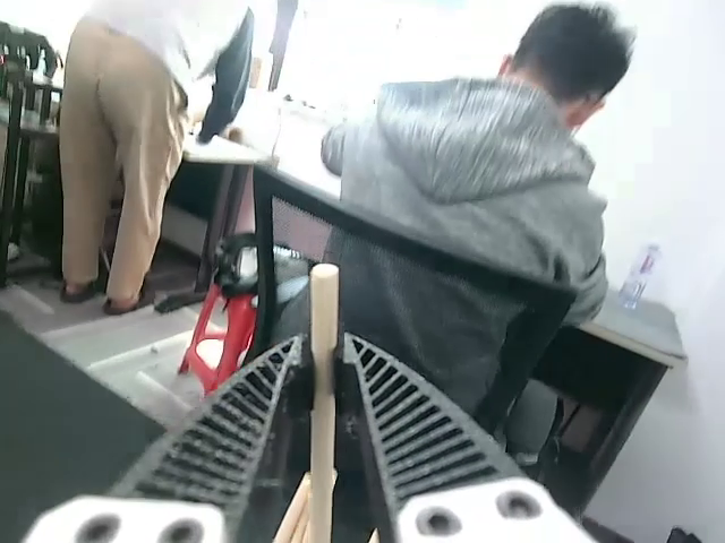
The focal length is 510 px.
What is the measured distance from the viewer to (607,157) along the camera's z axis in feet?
5.268

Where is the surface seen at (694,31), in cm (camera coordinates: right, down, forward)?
(95.9, -66.3, 145.1)

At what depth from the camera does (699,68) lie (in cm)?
145.9

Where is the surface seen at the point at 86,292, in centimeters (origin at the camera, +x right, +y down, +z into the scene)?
(-99.7, 10.3, 191.1)

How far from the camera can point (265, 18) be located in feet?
7.163

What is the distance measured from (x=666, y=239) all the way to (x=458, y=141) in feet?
4.065

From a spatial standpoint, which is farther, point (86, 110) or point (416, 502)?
point (86, 110)

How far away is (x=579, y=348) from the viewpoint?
1.424 m

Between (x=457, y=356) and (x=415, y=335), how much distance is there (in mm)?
65

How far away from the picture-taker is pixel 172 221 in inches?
95.39

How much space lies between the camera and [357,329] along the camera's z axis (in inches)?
27.67

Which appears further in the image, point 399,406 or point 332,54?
point 332,54

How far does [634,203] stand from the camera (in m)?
1.588

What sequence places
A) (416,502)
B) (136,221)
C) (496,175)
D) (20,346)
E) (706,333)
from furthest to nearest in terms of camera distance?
(136,221), (706,333), (496,175), (20,346), (416,502)

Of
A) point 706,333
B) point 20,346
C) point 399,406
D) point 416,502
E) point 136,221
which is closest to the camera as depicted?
point 416,502

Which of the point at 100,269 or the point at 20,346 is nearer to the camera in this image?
the point at 20,346

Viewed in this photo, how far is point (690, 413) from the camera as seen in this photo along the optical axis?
139.0 cm

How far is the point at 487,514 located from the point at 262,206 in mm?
639

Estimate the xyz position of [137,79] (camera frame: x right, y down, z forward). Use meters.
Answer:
(-0.659, -0.558, 1.557)

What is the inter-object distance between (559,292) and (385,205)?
0.235 metres

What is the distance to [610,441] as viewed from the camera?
1431 millimetres

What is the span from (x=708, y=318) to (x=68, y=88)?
192.0cm

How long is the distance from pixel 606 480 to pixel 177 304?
1.657 metres
